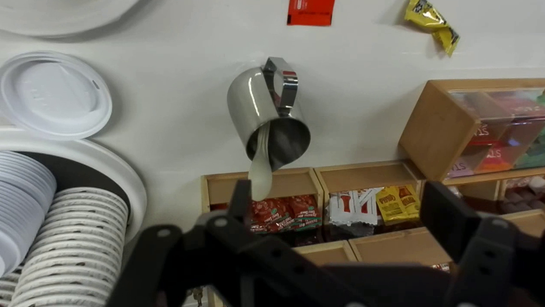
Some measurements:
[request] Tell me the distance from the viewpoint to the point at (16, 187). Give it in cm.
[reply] 30.1 cm
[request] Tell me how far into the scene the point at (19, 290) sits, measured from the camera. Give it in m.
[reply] 0.286 m
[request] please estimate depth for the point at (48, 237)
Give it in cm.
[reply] 32.0 cm
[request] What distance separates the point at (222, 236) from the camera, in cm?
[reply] 10.7 cm
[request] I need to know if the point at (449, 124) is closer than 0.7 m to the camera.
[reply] yep
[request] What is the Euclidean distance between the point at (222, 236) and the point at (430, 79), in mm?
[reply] 406 mm
